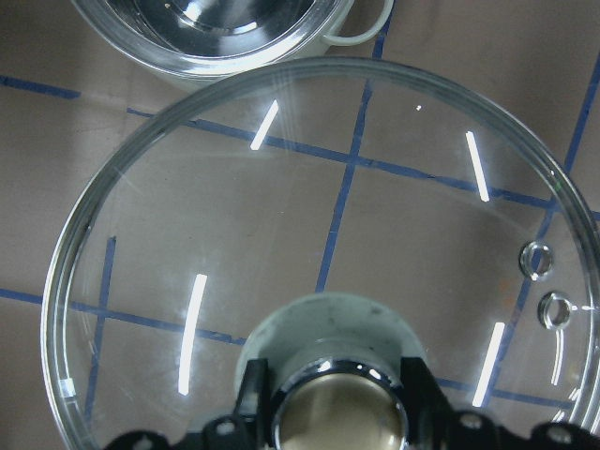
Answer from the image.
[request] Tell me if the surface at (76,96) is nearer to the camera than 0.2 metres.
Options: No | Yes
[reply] No
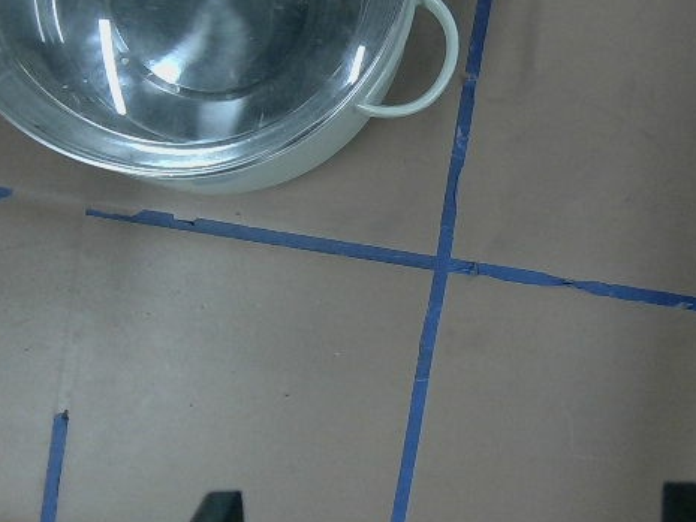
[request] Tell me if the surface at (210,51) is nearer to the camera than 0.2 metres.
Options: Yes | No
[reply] No
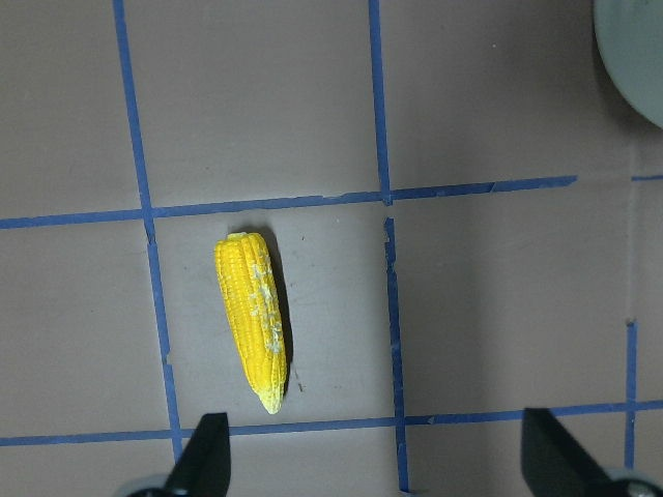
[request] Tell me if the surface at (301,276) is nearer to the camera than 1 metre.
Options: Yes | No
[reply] Yes
